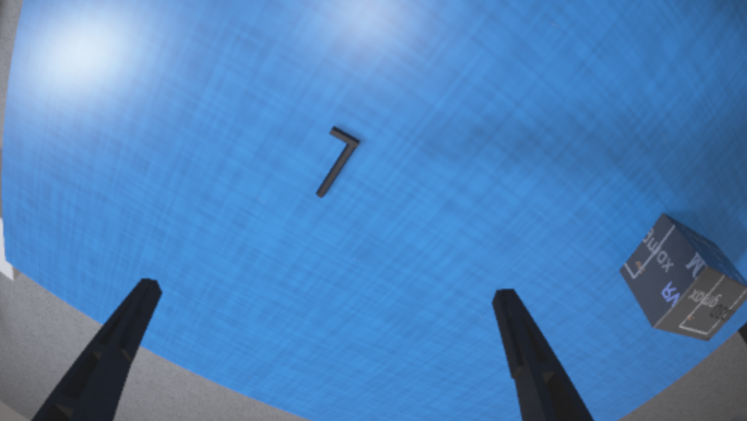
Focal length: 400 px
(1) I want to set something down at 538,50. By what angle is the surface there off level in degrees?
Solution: 0°
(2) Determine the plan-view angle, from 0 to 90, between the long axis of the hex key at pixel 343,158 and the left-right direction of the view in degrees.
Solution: 58°
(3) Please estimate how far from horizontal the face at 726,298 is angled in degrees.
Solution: 0°
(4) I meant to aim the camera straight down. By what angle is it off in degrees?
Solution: 33°
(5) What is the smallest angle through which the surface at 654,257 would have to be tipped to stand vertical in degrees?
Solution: 0°
